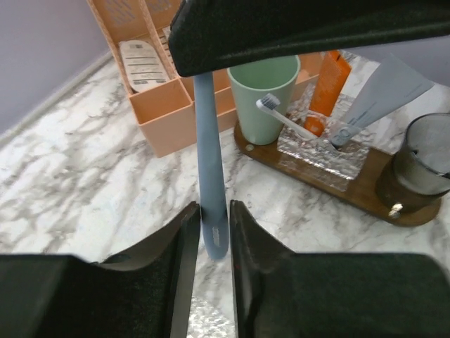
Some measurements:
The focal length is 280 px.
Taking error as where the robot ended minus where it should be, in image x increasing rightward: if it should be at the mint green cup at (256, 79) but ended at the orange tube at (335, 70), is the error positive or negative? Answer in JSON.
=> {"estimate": "positive"}
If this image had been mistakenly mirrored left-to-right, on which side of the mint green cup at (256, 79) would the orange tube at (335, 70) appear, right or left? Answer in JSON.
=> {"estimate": "left"}
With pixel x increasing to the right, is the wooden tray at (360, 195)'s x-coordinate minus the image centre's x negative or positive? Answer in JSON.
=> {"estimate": "positive"}
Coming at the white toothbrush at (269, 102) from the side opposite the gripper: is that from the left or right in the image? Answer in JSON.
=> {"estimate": "right"}
